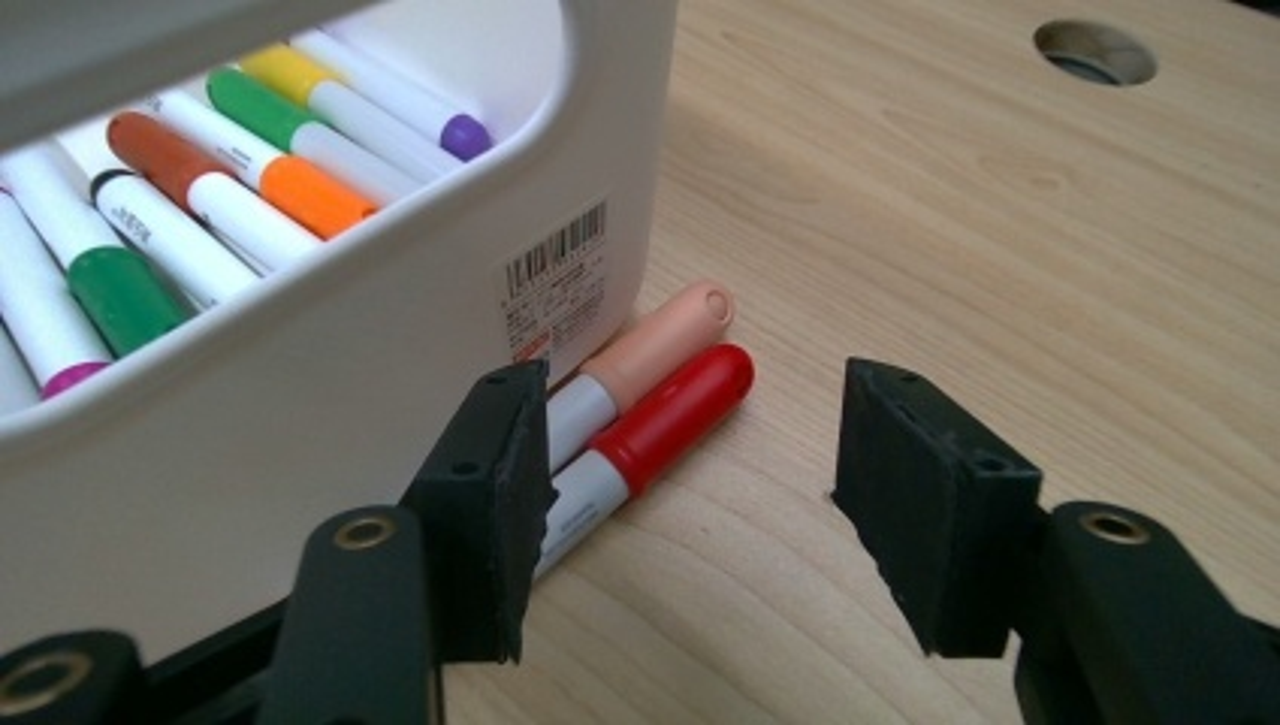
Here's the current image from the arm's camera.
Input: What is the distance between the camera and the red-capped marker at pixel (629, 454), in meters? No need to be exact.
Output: roughly 0.15 meters
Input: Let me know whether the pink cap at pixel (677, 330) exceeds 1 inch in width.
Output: nope
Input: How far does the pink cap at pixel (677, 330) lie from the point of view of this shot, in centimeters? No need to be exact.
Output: roughly 16 centimeters
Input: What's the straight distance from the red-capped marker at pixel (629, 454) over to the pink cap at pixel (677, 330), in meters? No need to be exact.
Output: roughly 0.04 meters
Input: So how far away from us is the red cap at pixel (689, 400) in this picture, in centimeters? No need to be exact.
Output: roughly 15 centimeters
